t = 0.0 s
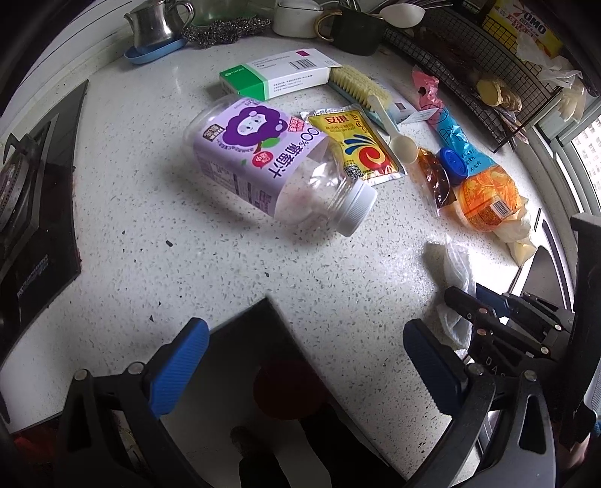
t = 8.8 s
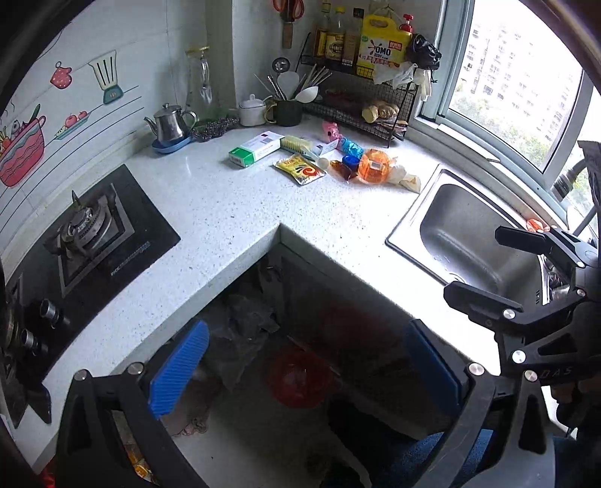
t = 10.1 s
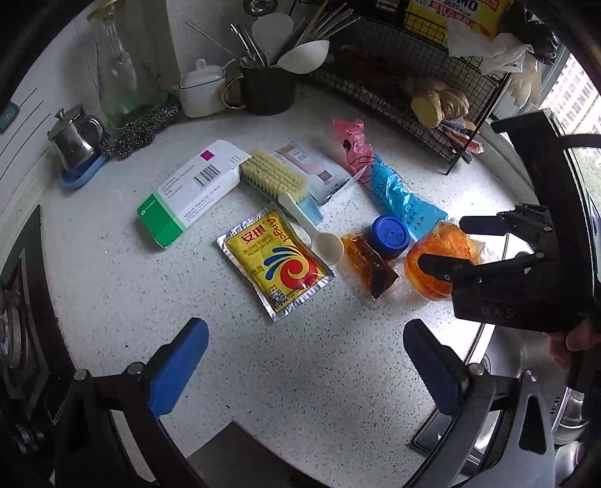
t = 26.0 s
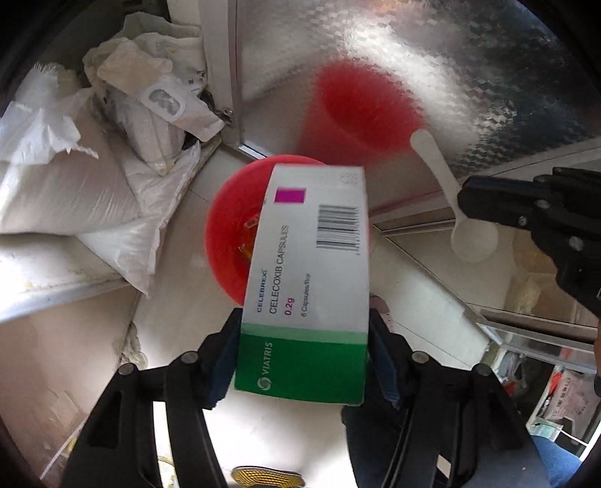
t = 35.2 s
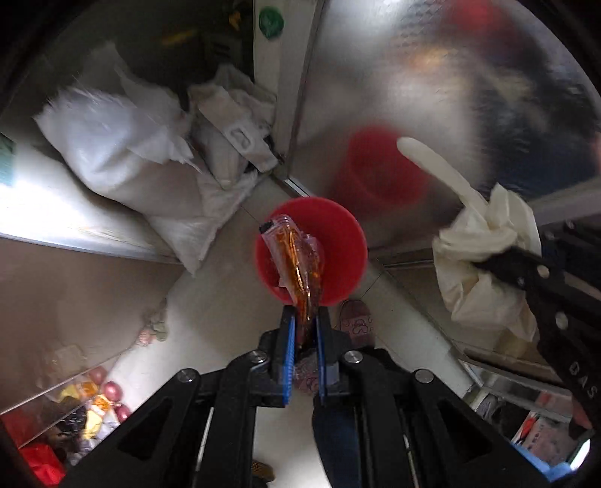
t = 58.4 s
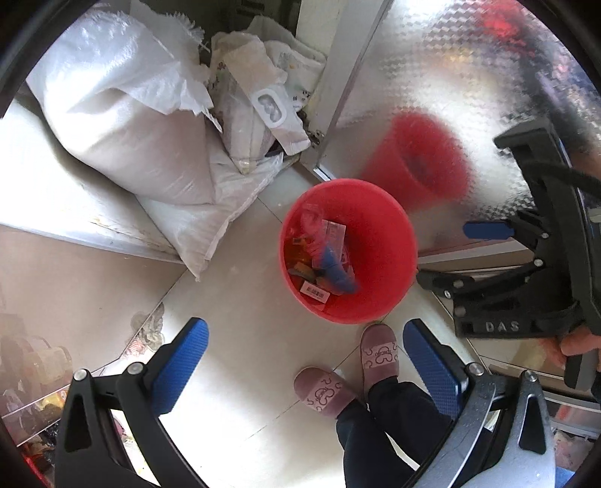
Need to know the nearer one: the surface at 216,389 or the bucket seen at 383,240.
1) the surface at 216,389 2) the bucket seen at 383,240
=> 2)
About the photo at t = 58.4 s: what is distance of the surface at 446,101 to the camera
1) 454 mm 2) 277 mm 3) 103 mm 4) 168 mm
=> 4)
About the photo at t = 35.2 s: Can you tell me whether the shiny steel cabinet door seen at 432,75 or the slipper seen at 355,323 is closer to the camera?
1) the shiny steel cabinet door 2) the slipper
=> 1)
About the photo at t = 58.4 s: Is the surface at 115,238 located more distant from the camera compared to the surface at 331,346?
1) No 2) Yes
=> 1)
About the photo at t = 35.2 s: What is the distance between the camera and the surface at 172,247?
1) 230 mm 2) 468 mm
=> 2)
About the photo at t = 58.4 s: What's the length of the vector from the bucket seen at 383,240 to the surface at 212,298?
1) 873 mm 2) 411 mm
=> 2)
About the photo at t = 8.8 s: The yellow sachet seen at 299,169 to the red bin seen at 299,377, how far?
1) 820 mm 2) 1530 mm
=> 1)
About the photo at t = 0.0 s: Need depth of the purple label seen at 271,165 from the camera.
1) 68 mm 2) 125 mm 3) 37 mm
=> 2)
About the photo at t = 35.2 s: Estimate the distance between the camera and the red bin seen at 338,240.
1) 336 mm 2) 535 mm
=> 2)
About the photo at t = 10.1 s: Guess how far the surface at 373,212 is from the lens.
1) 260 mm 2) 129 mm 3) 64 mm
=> 1)
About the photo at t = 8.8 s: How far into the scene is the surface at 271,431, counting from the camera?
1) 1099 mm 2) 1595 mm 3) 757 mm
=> 3)
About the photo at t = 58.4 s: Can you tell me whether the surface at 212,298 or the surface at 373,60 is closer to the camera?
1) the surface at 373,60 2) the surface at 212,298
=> 1)
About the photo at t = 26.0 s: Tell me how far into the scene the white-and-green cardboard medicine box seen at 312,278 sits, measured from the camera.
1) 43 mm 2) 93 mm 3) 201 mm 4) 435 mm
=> 2)
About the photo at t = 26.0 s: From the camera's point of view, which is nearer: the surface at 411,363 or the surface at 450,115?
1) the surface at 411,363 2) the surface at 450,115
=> 1)
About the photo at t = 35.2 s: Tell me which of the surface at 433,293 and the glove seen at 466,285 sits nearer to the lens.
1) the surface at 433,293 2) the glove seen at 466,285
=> 2)
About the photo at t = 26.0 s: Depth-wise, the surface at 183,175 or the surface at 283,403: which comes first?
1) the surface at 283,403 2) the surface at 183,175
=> 2)
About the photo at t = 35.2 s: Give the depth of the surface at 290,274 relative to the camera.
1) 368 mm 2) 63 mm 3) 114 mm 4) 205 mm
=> 3)
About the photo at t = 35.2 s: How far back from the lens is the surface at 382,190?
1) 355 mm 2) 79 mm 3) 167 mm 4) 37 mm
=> 1)
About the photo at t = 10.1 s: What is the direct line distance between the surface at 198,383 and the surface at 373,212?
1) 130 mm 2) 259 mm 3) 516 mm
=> 2)
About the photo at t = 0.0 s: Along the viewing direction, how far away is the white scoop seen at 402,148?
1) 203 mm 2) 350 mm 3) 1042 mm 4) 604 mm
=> 1)
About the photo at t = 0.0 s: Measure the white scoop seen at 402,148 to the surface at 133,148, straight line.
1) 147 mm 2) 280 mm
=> 2)
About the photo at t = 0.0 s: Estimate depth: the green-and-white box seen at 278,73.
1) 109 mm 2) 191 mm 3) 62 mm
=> 2)
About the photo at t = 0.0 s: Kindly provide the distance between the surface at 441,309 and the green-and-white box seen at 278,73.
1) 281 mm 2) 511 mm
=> 1)
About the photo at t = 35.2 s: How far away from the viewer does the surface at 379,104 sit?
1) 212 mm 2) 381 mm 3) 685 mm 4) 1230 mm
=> 1)
